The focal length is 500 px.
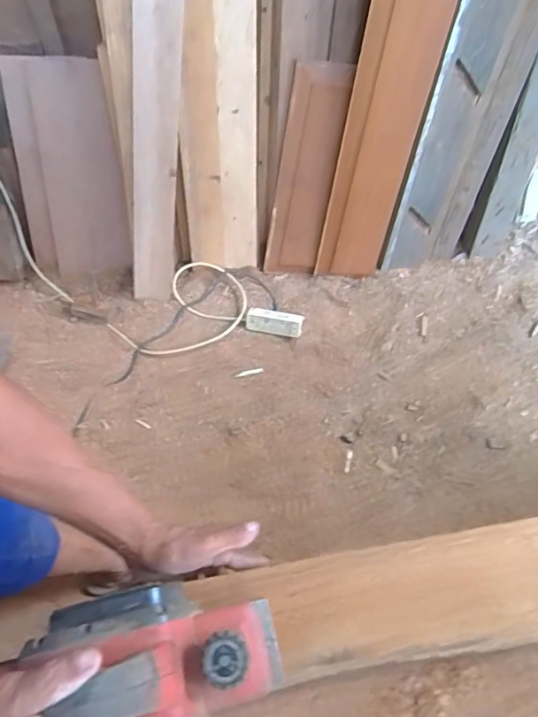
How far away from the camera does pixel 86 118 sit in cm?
123.1

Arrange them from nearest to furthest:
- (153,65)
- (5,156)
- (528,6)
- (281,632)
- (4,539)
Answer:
(281,632) → (4,539) → (153,65) → (528,6) → (5,156)

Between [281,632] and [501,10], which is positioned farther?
[501,10]

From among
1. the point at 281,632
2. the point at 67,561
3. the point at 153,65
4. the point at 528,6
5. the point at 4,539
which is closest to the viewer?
the point at 281,632

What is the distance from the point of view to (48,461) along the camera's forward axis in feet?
1.44

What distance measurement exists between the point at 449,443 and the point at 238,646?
109.4 cm

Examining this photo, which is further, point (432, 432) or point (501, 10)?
point (432, 432)

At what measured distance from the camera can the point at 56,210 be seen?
4.669ft

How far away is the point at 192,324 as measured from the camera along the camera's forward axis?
1.44 m

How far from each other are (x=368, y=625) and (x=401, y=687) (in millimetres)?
97

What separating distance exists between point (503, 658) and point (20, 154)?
1521 millimetres

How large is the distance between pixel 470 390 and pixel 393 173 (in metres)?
0.65

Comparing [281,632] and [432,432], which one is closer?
[281,632]

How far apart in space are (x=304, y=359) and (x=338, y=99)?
27.19 inches

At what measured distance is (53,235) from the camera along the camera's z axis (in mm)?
1467

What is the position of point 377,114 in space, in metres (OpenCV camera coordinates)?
(0.269, -0.621, 1.273)

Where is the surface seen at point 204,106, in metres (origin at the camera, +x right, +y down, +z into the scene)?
(-0.159, -0.610, 1.193)

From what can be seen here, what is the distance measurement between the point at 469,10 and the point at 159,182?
0.80 meters

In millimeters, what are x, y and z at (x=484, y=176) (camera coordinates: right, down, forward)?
(630, -542, 1501)

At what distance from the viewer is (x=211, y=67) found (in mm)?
1129

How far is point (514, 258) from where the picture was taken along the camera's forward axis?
5.634 feet

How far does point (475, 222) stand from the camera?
63.57 inches

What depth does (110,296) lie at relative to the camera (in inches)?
57.15
